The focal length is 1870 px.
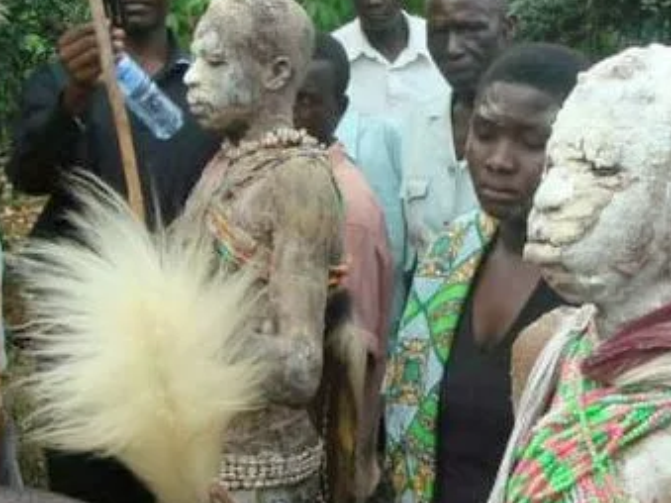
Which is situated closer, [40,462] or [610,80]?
[610,80]

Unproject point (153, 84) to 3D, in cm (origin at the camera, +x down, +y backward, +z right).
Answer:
(-51, -574, -55)

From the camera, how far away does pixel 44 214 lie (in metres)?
5.99

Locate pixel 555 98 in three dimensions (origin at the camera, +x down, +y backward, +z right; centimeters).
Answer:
(-34, -409, 48)

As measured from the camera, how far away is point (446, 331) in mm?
4270

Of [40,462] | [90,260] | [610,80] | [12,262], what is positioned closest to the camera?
[610,80]

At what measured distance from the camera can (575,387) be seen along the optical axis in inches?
112

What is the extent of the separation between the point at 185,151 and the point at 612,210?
3.25 meters

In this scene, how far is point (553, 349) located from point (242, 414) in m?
1.80

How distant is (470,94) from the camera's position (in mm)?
6439

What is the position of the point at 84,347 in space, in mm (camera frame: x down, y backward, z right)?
(203, -3976, -531)

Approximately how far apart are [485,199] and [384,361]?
54.3 inches

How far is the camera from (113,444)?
391cm

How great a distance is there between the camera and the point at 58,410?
158 inches

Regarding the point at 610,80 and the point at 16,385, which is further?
the point at 16,385

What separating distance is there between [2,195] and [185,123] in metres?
3.53

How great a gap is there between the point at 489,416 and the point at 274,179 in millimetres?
946

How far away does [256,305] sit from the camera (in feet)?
15.2

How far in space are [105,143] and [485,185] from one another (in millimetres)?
2042

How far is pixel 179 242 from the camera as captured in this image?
14.4 ft

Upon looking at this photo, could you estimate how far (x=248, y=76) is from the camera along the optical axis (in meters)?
4.93

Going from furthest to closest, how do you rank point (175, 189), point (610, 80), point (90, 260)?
point (175, 189) > point (90, 260) > point (610, 80)
